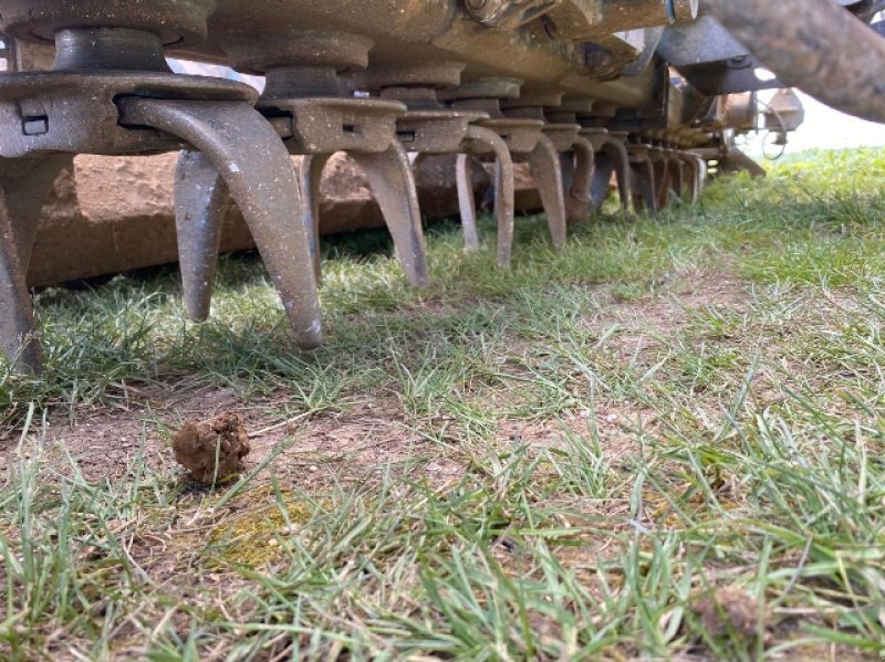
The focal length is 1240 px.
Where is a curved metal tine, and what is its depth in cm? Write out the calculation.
Location: (250, 190)
Edges: (193, 102), (321, 343)
Span in pixels = sqrt((321 - 193)^2 + (343 - 102)^2) = 273 px
True span: about 25.5 cm
Depth = focal length * true span / span in pixels = 1240 * 25.5 / 273 = 115.8 cm
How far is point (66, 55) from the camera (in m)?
1.139
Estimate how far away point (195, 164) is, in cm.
138.6
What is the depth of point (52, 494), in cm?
97.6
